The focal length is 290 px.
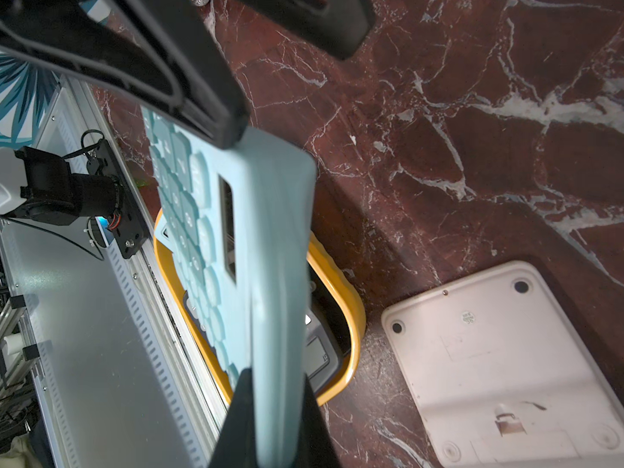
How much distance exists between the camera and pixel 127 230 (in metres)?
0.44

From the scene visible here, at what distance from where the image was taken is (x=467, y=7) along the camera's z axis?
0.24 metres

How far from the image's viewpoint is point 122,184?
43.9 centimetres

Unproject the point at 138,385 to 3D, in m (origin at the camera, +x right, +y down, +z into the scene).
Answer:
(-0.286, 0.232, 0.453)

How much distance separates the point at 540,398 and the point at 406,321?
3.52 inches

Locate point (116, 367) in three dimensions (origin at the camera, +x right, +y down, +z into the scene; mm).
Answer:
(-346, 218, 480)

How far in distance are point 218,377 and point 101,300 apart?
1.177 ft

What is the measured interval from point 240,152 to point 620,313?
272mm

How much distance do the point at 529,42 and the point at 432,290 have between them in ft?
0.61

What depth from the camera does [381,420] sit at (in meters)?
0.29

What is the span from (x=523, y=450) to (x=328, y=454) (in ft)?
0.72

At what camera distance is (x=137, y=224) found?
16.72 inches

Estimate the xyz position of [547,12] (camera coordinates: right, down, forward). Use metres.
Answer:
(0.164, -0.146, 0.219)

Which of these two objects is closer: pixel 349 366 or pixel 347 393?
pixel 349 366

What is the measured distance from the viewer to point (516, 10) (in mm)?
225

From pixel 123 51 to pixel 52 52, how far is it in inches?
0.77

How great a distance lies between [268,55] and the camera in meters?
0.32

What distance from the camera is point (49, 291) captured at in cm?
58.7

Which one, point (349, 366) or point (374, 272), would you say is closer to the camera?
point (349, 366)

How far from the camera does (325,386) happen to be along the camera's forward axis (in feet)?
0.80

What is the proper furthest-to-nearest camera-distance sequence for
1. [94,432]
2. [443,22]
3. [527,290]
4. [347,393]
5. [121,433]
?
[94,432] → [121,433] → [347,393] → [443,22] → [527,290]

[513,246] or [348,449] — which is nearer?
[513,246]

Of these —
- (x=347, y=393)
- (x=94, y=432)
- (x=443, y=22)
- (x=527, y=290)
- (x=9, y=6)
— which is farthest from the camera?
(x=94, y=432)
